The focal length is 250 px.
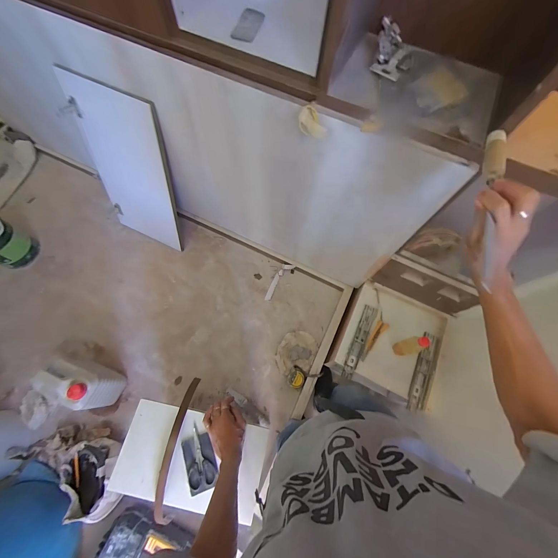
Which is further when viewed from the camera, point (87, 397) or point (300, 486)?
point (87, 397)

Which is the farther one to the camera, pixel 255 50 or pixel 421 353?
pixel 421 353

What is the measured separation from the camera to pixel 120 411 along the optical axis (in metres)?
0.974

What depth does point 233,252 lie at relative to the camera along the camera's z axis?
1196 millimetres

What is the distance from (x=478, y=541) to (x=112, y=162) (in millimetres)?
1412

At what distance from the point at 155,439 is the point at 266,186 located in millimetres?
781

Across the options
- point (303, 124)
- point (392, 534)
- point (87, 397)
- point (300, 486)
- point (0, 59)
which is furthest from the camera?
point (0, 59)

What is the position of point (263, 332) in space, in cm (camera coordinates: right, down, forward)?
(-6.5, 22.6, 108.0)

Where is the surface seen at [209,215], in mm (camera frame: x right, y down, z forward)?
(-322, -294, 1175)

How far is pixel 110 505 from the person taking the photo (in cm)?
78.2

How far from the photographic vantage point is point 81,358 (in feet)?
3.353

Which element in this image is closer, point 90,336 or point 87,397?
point 87,397

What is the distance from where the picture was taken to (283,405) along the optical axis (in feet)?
3.223

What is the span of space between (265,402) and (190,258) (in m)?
0.706

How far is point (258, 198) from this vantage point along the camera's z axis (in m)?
0.900

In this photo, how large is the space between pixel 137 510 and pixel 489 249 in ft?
3.792

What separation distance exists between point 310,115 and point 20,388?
142.7 cm

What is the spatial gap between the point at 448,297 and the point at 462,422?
402 millimetres

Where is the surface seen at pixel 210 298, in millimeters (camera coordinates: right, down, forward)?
(-297, 87, 1107)

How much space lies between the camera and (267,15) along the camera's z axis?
602 millimetres

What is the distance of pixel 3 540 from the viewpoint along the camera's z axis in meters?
0.684

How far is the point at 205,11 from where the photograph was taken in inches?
23.17

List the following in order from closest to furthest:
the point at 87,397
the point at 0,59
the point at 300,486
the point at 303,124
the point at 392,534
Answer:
1. the point at 392,534
2. the point at 300,486
3. the point at 303,124
4. the point at 87,397
5. the point at 0,59
